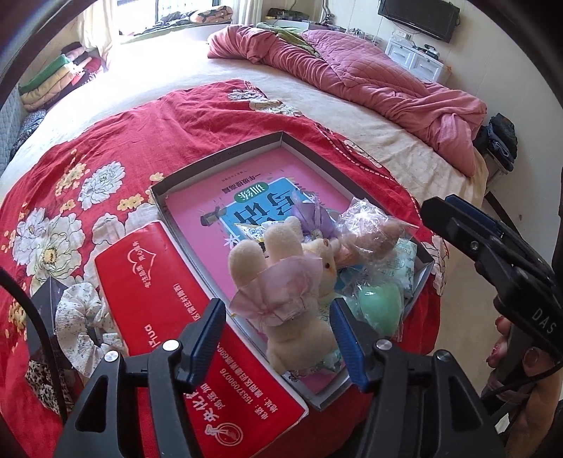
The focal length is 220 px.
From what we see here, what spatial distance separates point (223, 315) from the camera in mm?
114

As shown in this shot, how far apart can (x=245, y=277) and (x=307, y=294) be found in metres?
0.041

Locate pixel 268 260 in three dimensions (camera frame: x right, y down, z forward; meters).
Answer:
(-0.007, 0.009, 0.133)

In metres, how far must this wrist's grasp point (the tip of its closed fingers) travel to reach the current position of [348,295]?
0.094

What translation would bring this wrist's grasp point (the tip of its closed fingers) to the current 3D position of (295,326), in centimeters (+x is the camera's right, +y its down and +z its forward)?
(1.1, 1.8, 0.6)

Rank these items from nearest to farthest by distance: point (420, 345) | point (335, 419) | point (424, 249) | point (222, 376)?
point (222, 376) < point (335, 419) < point (420, 345) < point (424, 249)

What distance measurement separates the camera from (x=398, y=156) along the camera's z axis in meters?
0.393

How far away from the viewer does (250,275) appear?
12.4 cm

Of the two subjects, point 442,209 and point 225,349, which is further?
point 225,349

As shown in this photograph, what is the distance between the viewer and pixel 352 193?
0.940 ft

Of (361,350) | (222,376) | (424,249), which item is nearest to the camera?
(361,350)

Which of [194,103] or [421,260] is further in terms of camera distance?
[194,103]

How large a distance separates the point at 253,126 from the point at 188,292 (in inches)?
13.30

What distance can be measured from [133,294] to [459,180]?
0.682 metres

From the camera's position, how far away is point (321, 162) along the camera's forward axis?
299 millimetres

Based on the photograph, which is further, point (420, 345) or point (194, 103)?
point (194, 103)

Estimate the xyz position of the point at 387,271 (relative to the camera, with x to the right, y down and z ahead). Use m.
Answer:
(0.107, 0.024, 0.195)

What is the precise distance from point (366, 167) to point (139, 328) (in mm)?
376

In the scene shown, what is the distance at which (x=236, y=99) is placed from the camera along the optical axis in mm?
439

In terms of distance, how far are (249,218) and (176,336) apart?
173 mm

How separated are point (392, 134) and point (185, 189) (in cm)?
50.5

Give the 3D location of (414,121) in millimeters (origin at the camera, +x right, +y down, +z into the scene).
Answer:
(391, -363, 457)

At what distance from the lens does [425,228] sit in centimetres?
28.0

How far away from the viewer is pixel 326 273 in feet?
0.559

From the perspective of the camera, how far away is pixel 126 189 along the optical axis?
26.2cm

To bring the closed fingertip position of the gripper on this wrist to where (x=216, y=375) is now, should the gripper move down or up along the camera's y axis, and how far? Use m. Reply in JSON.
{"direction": "down", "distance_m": 0.038}

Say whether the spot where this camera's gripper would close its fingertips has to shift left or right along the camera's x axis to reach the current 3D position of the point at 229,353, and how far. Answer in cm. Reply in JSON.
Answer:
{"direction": "left", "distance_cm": 2.9}
